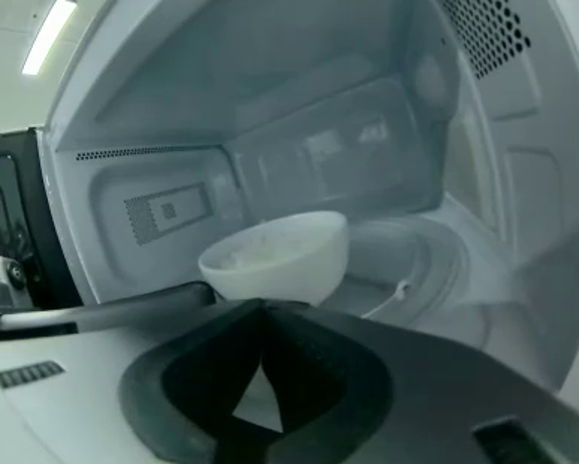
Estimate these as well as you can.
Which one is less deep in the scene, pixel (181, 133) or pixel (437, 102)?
pixel (437, 102)

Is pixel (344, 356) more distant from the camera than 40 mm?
yep

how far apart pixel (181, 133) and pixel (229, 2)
approx. 195 mm

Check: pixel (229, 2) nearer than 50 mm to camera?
nope

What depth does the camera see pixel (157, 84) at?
approx. 108 mm

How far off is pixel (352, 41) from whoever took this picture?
approx. 130 mm

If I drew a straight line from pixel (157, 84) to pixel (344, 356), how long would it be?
approx. 171 mm

